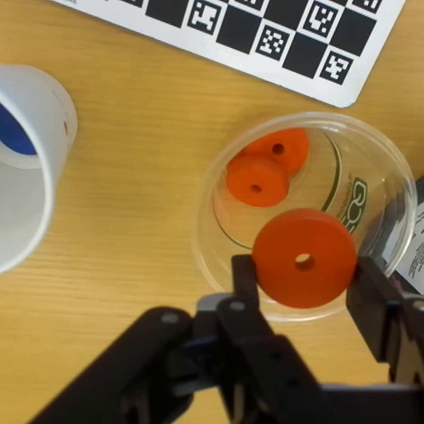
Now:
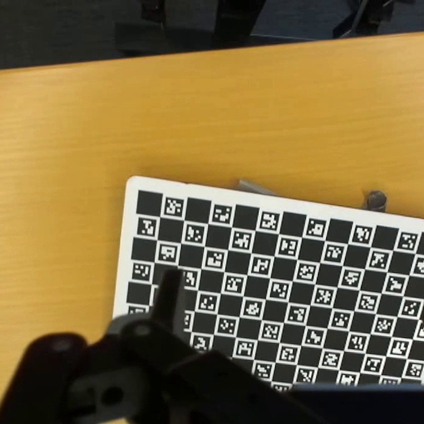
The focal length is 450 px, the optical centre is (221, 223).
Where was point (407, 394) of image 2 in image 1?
on the gripper
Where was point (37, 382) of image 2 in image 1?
on the gripper
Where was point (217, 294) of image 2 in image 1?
out of view
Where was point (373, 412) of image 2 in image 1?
on the gripper
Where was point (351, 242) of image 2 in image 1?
out of view
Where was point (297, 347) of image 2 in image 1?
out of view
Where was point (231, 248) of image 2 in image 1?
out of view
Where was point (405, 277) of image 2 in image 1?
out of view
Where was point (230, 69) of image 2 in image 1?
out of view
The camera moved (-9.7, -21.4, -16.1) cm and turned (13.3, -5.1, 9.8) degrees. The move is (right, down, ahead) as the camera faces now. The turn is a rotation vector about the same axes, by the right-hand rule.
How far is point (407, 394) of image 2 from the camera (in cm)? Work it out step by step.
Same point in image 1: it moves with the camera, so can't triangulate
Estimated depth: about 9.5 cm
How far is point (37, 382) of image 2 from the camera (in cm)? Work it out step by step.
Same point in image 1: it moves with the camera, so can't triangulate
Estimated depth: about 9.4 cm
